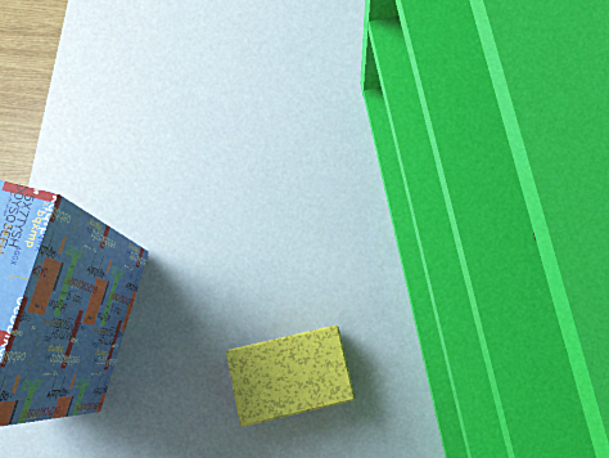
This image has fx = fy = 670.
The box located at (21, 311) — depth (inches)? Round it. 18 inches
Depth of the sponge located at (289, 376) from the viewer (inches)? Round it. 24 inches
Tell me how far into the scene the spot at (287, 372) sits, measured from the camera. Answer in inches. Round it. 24 inches
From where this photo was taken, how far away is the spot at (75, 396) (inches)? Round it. 22 inches
